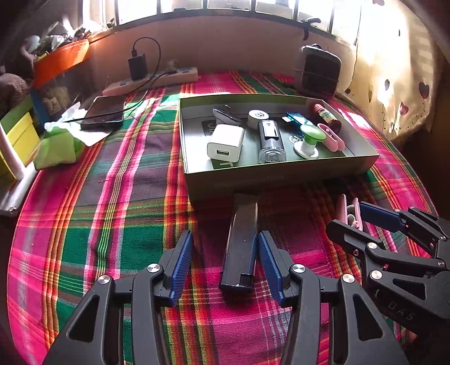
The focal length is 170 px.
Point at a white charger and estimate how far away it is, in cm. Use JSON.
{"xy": [225, 143], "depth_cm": 16.3}
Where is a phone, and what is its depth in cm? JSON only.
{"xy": [104, 112], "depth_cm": 22.4}
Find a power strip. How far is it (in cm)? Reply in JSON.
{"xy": [152, 80], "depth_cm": 33.4}
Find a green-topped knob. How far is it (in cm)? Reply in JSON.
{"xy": [311, 139], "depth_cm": 17.4}
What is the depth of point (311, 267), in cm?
11.5
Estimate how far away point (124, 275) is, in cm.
10.5
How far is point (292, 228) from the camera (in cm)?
13.6
